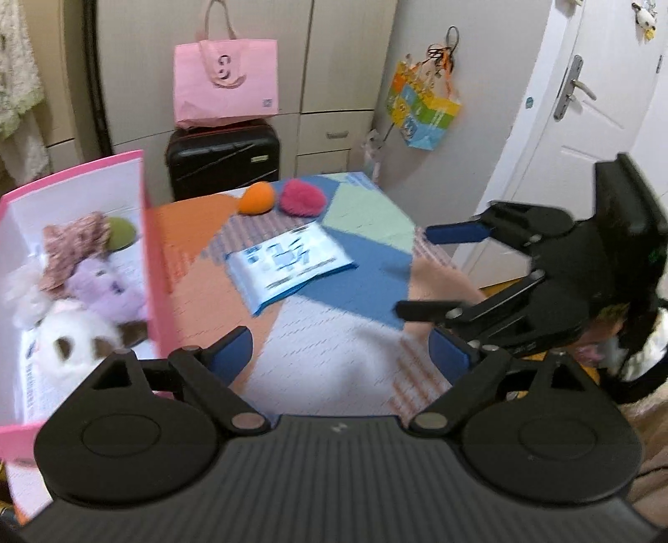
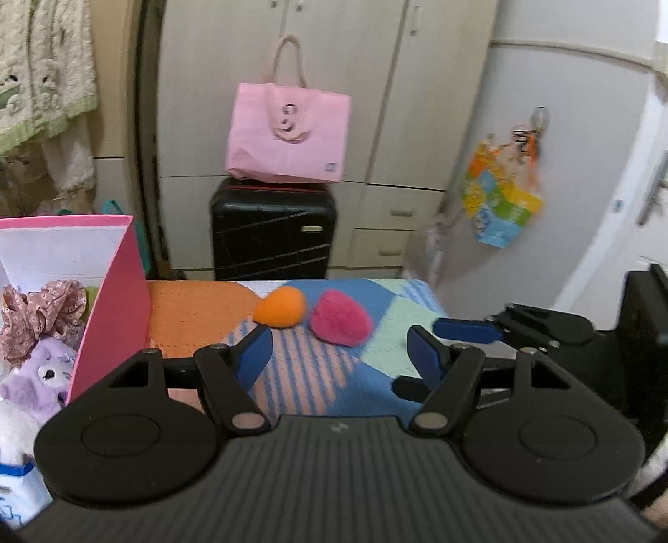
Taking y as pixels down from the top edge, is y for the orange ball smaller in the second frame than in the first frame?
no
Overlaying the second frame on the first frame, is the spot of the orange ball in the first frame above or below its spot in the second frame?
above
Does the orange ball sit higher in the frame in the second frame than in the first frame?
no
